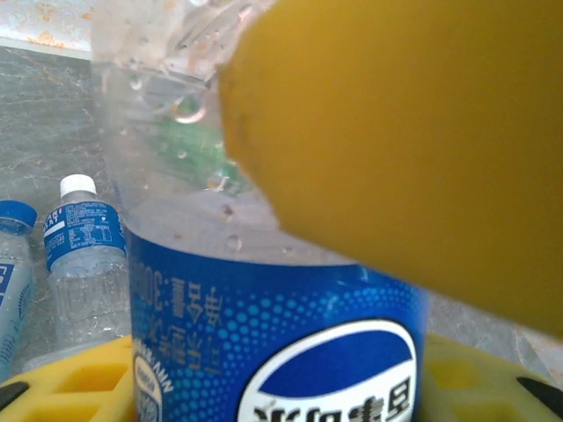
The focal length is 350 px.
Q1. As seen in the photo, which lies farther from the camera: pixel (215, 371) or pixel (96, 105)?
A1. pixel (96, 105)

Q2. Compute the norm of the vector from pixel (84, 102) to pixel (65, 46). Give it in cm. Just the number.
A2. 12.6

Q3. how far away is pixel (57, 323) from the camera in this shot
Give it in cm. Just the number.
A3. 26.0

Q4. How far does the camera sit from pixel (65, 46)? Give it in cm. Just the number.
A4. 49.2

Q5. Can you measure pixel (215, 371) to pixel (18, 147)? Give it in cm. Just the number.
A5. 42.5

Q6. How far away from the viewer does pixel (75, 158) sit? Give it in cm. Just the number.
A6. 38.9

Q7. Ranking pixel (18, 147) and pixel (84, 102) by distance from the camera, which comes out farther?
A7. pixel (84, 102)

